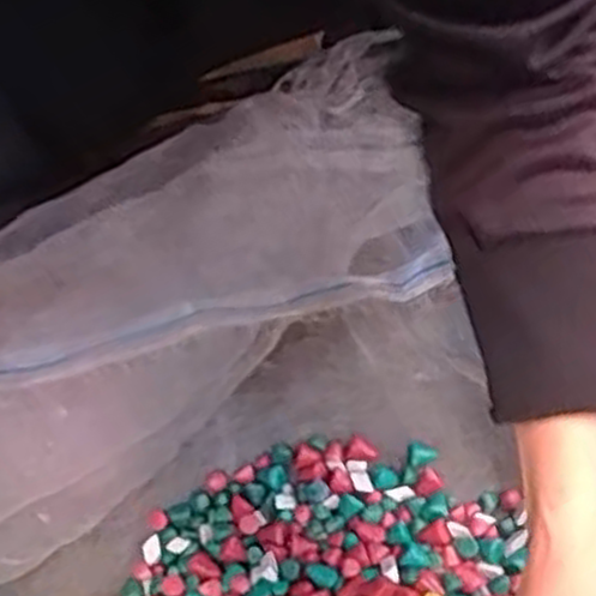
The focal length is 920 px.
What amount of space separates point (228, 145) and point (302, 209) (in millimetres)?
39

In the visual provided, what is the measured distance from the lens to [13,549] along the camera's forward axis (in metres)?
0.450

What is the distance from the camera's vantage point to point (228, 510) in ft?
1.633

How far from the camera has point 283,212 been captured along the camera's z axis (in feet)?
1.359

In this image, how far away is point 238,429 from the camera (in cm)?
52.3

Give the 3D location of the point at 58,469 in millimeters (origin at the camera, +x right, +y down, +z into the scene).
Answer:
(-113, 84, 458)

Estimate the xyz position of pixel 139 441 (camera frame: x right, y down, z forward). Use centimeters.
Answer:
(-7.8, 7.4, 47.7)

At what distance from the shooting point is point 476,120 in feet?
1.147

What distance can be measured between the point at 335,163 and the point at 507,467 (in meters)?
0.190

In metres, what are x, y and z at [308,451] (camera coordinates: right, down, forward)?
(0.006, 0.085, 0.508)

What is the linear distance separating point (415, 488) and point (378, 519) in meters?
0.027

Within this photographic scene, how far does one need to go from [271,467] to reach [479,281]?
19.1cm

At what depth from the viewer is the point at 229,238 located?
41.6 centimetres

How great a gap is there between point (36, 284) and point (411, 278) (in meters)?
0.166

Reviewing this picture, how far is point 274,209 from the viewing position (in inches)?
16.32

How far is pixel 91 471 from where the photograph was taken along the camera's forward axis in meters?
0.466

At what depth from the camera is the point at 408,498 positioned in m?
0.489
